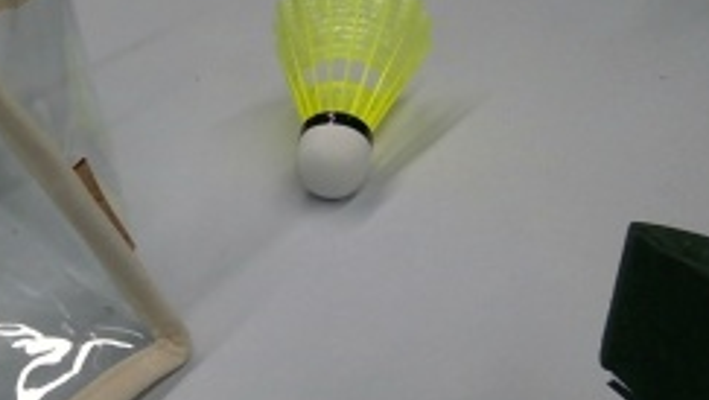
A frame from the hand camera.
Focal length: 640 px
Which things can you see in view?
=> A shuttlecock, a clear beige-edged item, and a dark object
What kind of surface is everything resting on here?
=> Everything rests on a plain, light grey surface.
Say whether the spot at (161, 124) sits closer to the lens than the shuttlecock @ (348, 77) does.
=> no
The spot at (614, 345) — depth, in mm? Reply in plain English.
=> Roughly 81 mm.
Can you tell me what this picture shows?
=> A neon yellow shuttlecock with a white rounded tip lies on a pale surface, between a clear item with beige edging on the left and a dark object on the right.
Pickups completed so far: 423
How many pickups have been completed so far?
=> 423 pickups
